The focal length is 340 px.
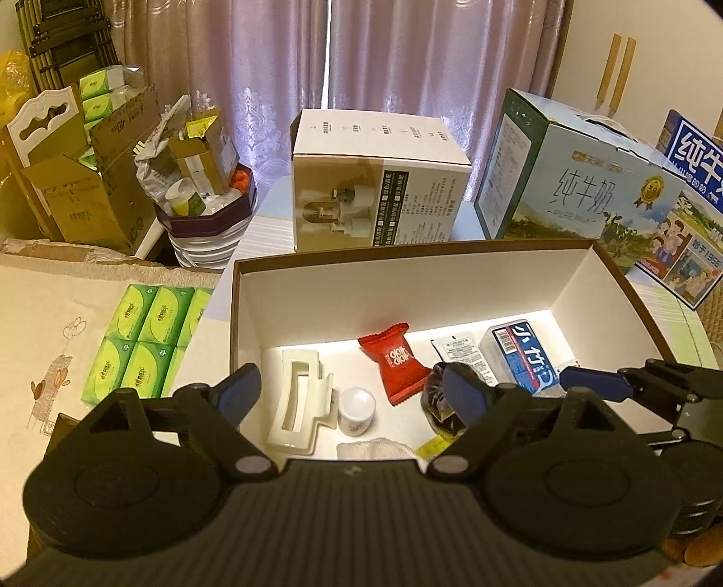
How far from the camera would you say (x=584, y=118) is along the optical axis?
0.306 m

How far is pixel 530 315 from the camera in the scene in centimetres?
35.6

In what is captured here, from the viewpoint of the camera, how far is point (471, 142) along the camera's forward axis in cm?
118.2

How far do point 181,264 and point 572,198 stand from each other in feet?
3.272

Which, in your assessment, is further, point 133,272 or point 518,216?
point 133,272

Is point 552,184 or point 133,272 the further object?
point 133,272

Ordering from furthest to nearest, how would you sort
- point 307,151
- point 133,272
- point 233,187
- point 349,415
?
point 233,187
point 133,272
point 307,151
point 349,415

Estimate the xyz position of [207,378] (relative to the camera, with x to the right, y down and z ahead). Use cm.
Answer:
(-13.6, 8.3, 28.5)

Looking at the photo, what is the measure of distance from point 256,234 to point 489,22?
1118 millimetres

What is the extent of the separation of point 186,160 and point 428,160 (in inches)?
27.42

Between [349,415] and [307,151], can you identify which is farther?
[307,151]

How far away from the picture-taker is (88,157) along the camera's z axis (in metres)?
0.606

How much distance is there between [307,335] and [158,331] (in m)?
0.366

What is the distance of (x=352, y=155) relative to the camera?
0.991 feet

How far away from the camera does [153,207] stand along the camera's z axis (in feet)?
2.988

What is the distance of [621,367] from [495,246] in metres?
0.188

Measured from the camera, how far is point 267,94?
1147mm

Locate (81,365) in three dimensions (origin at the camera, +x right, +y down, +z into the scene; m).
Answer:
(-0.591, 0.166, 0.539)

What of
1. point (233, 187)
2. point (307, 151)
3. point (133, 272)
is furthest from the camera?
point (233, 187)

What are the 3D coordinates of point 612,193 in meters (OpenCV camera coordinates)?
(0.321, -0.119, 0.315)

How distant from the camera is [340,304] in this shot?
10.87 inches

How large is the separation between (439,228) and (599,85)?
82.4 cm

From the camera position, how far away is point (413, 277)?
0.883 ft
